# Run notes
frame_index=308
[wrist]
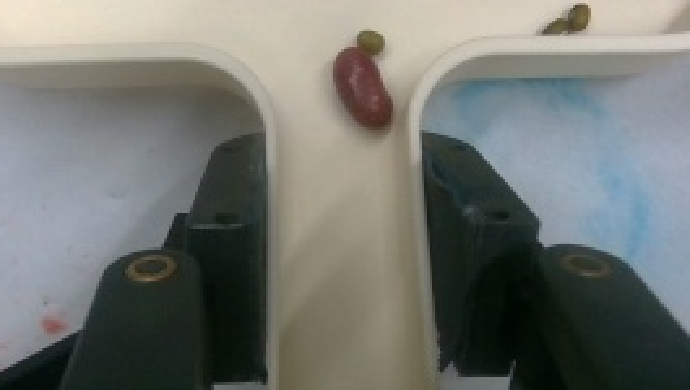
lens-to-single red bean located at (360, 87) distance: 0.101 m
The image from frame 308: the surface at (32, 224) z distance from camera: 0.109 m
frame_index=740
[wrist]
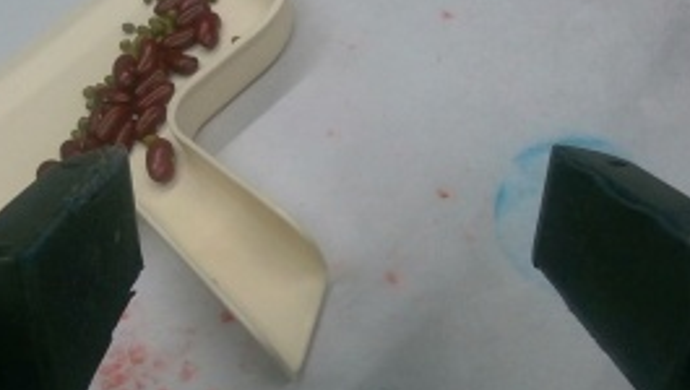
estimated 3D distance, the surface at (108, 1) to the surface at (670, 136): 0.216 m
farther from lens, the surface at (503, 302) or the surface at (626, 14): the surface at (626, 14)
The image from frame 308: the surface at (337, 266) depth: 0.100 m
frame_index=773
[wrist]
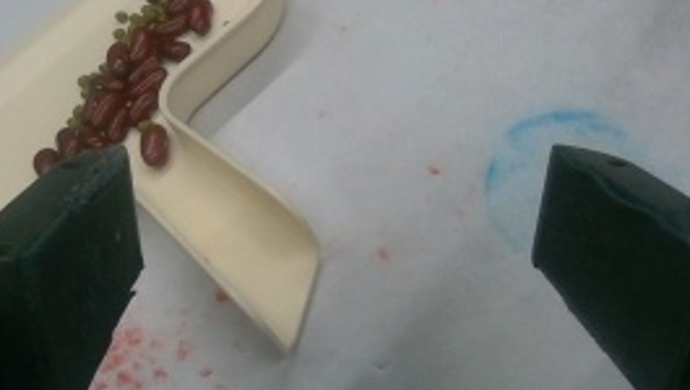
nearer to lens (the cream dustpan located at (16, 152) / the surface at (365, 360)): the surface at (365, 360)
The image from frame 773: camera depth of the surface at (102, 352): 0.089 m
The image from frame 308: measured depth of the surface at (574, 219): 0.115 m
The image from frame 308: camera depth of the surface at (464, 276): 0.075 m
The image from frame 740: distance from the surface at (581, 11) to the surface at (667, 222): 0.131 m
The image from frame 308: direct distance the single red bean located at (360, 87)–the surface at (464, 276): 0.042 m
